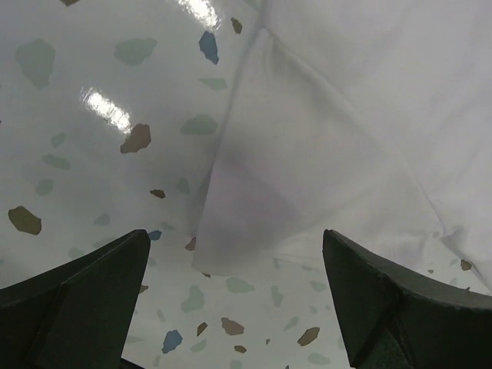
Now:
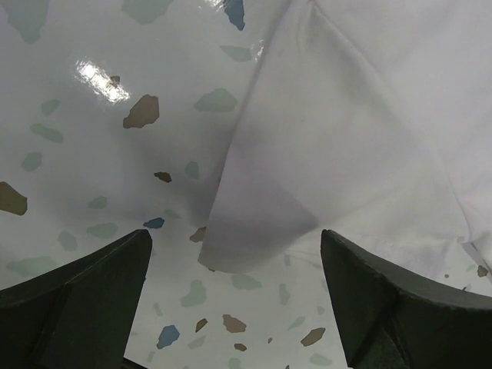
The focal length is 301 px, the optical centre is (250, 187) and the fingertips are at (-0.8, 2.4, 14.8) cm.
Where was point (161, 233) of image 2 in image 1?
[158, 244]
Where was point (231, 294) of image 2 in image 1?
[227, 298]
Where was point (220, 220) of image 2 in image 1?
[210, 228]
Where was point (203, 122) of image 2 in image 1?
[189, 144]
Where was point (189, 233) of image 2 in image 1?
[184, 242]
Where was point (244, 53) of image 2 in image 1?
[220, 83]
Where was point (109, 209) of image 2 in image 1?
[112, 225]
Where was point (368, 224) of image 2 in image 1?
[349, 224]
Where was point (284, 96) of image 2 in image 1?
[258, 116]
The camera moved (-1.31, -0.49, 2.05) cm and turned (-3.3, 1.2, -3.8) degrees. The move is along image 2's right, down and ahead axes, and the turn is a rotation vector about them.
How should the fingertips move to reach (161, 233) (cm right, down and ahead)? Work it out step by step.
Same point in image 1: (158, 244)
Lens distortion: small
With the camera's turn undone = (158, 244) rotated by (3.3, -1.2, 3.8) degrees = (149, 220)
Disparity in y = 220 − 233 = -13 px
Pixels from centre = 220 − 187 = 33 px
Depth = (focal length × move down − pixels from centre × move ahead) ÷ disparity = (301 × (-0.49) − 33 × 2.05) ÷ (-13) = (-147.49 − 67.65) ÷ (-13) = -215.14 ÷ (-13) = 16.5 cm
Right of the camera = (x − centre x) × depth ÷ focal length = (161 − 250) × 16.5 ÷ 301 = -4.9 cm
Down from the camera = (y − centre y) × depth ÷ focal length = (233 − 187) × 16.5 ÷ 301 = 2.5 cm
From the fingertips = (right, down, depth) − fingertips = (-4.9, 2.5, 16.5) − (-0.8, 2.4, 14.8) = (-4.1, 0.1, 1.7) cm
Between the fingers? maybe
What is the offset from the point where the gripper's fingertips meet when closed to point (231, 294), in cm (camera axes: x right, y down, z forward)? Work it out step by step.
Same point in image 1: (227, 298)
Lens distortion: small
With the camera's turn undone = (227, 298) rotated by (3.3, -1.2, 3.8) degrees = (215, 277)
Disparity in y = 277 − 294 = -17 px
Pixels from centre = 277 − 187 = 90 px
Depth = (focal length × move down − pixels from centre × move ahead) ÷ disparity = (301 × (-0.49) − 90 × 2.05) ÷ (-17) = (-147.49 − 184.5) ÷ (-17) = -331.99 ÷ (-17) = 19.5 cm
Right of the camera = (x − centre x) × depth ÷ focal length = (231 − 250) × 19.5 ÷ 301 = -1.2 cm
Down from the camera = (y − centre y) × depth ÷ focal length = (294 − 187) × 19.5 ÷ 301 = 6.9 cm
From the fingertips = (right, down, depth) − fingertips = (-1.2, 6.9, 19.5) − (-0.8, 2.4, 14.8) = (-0.4, 4.5, 4.7) cm
Between the fingers? no
